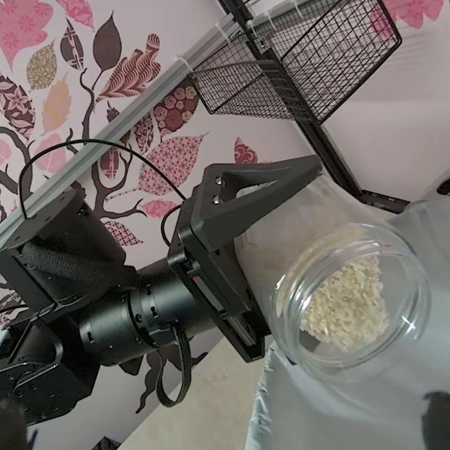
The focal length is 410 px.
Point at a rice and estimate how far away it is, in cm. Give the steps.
Location: (346, 320)
Endpoints: (336, 272), (349, 352)
Size in the image = sqrt((349 - 336)**2 + (352 - 272)**2) = 81 px
True size ~ 3.9 cm
Distance = focal length * true size / size in the image = 410 * 3.9 / 81 = 19.7 cm
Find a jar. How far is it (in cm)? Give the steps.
Location: (338, 282)
Endpoints: (271, 330), (400, 237)
Size in the image = sqrt((400 - 271)**2 + (330 - 237)**2) = 159 px
True size ~ 7.7 cm
Distance = focal length * true size / size in the image = 410 * 7.7 / 159 = 19.9 cm
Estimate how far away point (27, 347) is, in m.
0.284
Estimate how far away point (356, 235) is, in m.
0.200
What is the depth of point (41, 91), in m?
0.712
